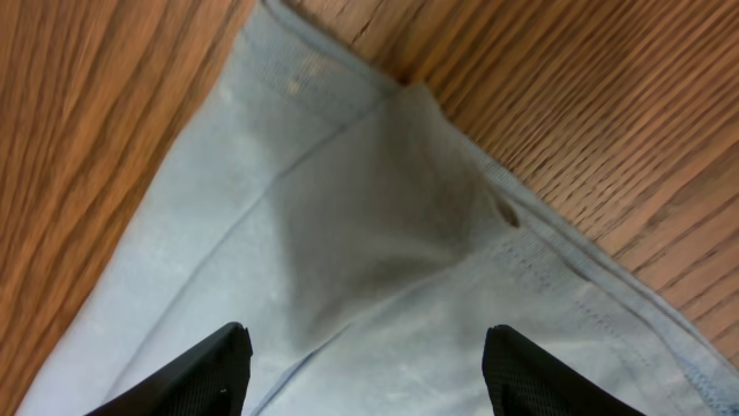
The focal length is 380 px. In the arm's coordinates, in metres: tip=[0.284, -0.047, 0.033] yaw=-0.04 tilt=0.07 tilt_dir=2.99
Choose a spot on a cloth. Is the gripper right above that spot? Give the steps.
Cloth: pixel (335, 229)
Going straight down, the gripper lands at: (374, 257)
Gap right in the image: about -0.014 m
Gap up in the image: about 0.010 m
Image right, in the arm's axes = (cos(yaw), sin(yaw)) = (cos(-0.04), sin(-0.04)) = (0.999, -0.040)
Image up, in the arm's axes = (-sin(yaw), cos(yaw)) = (0.040, 0.999)
Move = gap right * image right + gap up * image up = -0.014 * (0.999, -0.040) + 0.010 * (0.040, 0.999) = (-0.014, 0.011) m
Goal = tip + move = (0.284, -0.047) + (-0.014, 0.011) = (0.270, -0.036) m
Length of the move = sqrt((-0.014)^2 + 0.011^2) = 0.018 m
Lined up (within 0.02 m)? 0.018 < 0.02, so yes
